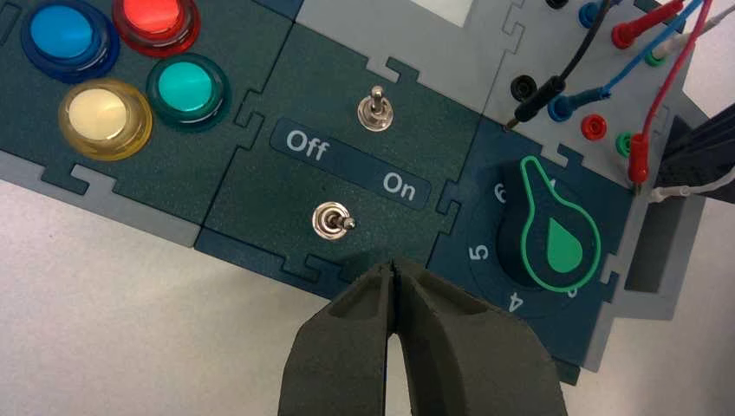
the bottom switch at <331, 222> distance to camera - 6.6 inches.
camera-to-point <468, 352> distance - 2.8 inches.
camera depth of the green knob at <558, 237> - 6.7 inches.
depth of point <168, 170> - 6.2 inches.
farther of point <633, 292> and point <335, 98> - Point <633, 292>.
point <192, 42> camera distance - 6.3 inches.
point <307, 48> distance from lens - 6.7 inches.
depth to point <561, 86> - 5.8 inches.
